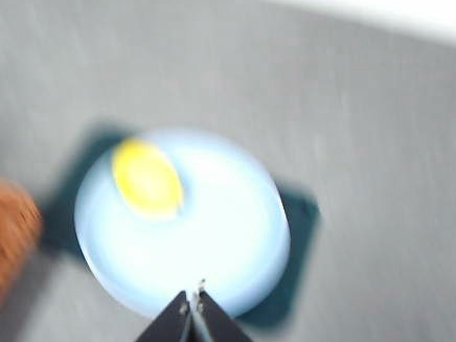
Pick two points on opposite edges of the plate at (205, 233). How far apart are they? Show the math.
Actual span ≈ 19.6 cm
Edges: (74, 224), (286, 221)
Span in the image = √((286 − 74)² + (224 − 221)²) = 212 px
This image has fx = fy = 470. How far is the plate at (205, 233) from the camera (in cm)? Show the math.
Distance = focal length × actual span ÷ span in the image = 470 × 19.6 ÷ 212 = 43.5 cm
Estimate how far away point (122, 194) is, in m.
0.450
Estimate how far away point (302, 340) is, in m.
0.418
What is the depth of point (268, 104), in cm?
56.9
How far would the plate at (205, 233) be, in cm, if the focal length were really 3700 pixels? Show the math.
Distance = focal length × actual span ÷ span in the image = 3700 × 19.6 ÷ 212 = 342.1 cm
